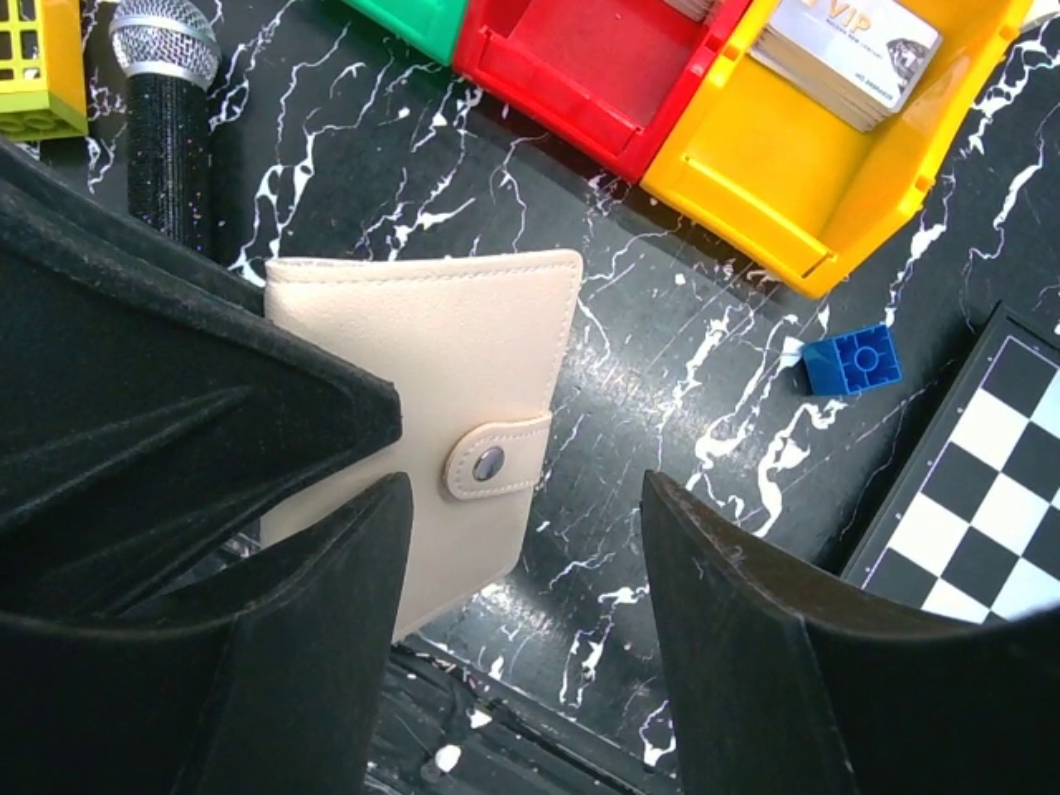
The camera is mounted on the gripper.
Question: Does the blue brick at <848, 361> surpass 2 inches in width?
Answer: No

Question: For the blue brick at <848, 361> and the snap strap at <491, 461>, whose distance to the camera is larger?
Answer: The blue brick

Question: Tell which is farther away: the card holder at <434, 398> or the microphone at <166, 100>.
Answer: The microphone

